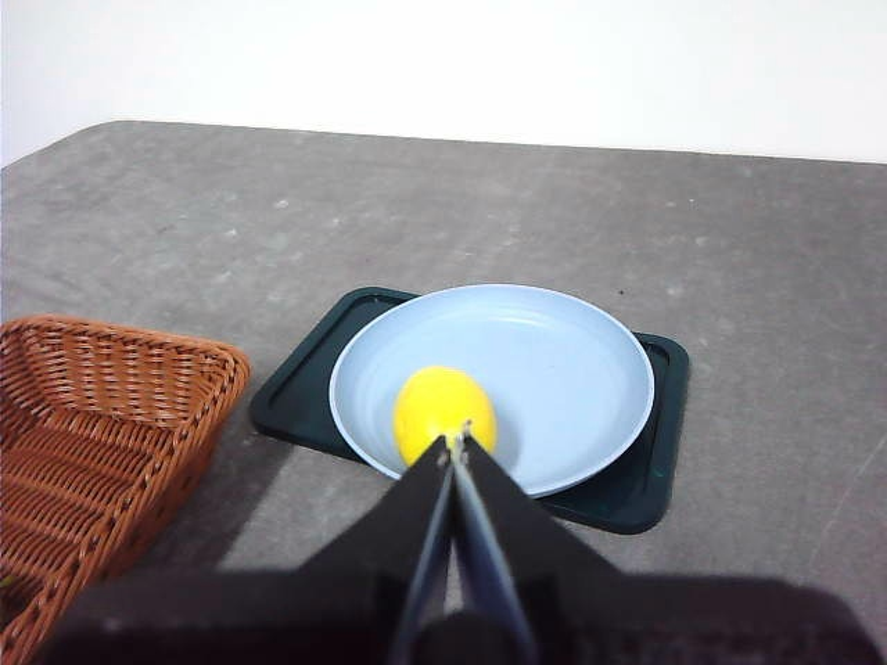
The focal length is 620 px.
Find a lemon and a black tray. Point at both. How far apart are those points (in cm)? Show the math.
Lemon: pixel (438, 402), depth ≈ 33.2 cm
Black tray: pixel (624, 499), depth ≈ 34.1 cm
Difference across the image ≈ 11.4 cm
Depth difference = 34.1 − 33.2 = 0.9 cm
Total distance = √(difference across the image² + depth difference²) = √(11.4² + 0.9²) = 11.4 cm
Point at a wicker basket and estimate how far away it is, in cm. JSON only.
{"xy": [112, 409], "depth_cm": 41.4}
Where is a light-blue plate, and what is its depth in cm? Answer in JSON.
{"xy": [564, 374], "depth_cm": 41.3}
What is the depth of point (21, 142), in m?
1.046
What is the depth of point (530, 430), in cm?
38.1
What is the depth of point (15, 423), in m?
0.406
